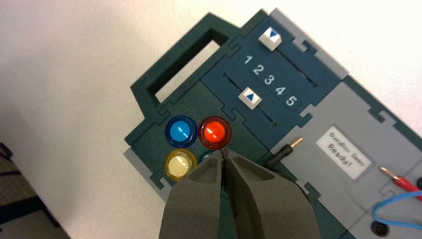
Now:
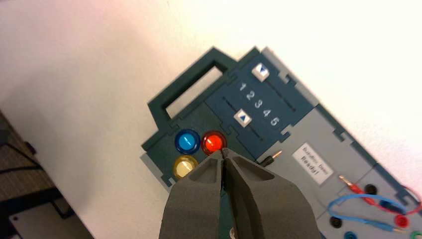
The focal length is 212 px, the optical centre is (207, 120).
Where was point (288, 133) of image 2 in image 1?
[309, 115]
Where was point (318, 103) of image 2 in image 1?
[346, 75]
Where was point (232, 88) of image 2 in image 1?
[234, 61]
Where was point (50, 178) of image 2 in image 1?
[30, 185]
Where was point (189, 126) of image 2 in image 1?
[183, 112]
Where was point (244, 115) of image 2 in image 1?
[251, 94]
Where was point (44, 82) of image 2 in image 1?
[18, 74]
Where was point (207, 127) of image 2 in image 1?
[205, 112]
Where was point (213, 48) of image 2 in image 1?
[208, 13]
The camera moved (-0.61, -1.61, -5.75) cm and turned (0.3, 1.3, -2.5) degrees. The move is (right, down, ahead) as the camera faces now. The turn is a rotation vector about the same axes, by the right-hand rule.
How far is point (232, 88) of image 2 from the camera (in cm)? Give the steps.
Same point in image 1: (234, 61)
Lens distortion: small
Corrected for the turn = (234, 61) rotated by (-0.3, -1.3, 2.5) degrees = (232, 63)
Shift in y = 63 - 88 = -25 px
Pixels from centre = 63 - 120 = -57 px
Depth = (focal length × move down - pixels from centre × move ahead) / shift = (212 × (-1.61) - (-57) × (-5.75)) / (-25) = (-341.32 - 327.75) / (-25) = -669.07 / (-25) = 26.8 cm
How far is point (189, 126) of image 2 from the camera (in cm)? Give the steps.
Same point in image 1: (183, 112)
Lens distortion: small
Corrected for the turn = (183, 112) rotated by (-0.3, -1.3, 2.5) degrees = (178, 112)
Shift in y = 112 - 126 = -14 px
Pixels from centre = 112 - 120 = -8 px
Depth = (focal length × move down - pixels from centre × move ahead) / shift = (212 × (-1.61) - (-8) × (-5.75)) / (-14) = (-341.32 - 46) / (-14) = -387.32 / (-14) = 27.7 cm
